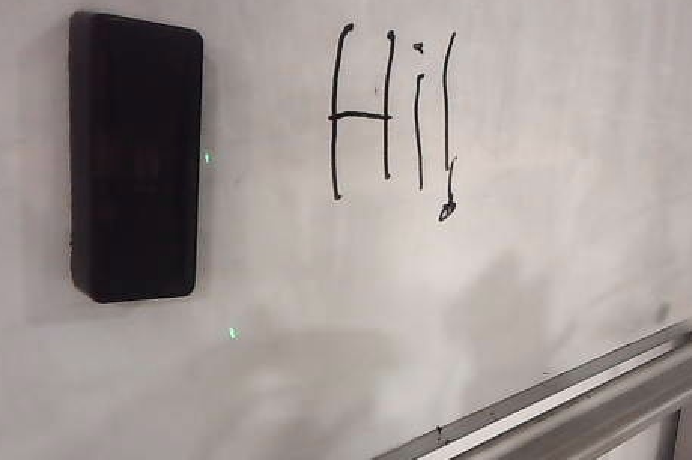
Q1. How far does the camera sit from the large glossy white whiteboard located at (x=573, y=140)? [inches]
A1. About 21.5 inches.

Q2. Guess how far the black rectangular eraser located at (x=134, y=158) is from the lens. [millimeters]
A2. I'd say 305 millimeters.

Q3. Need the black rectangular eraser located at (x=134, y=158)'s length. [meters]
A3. I'd guess 0.125 meters.

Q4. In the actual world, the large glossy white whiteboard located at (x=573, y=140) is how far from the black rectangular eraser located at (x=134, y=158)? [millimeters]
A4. I get 349 millimeters.

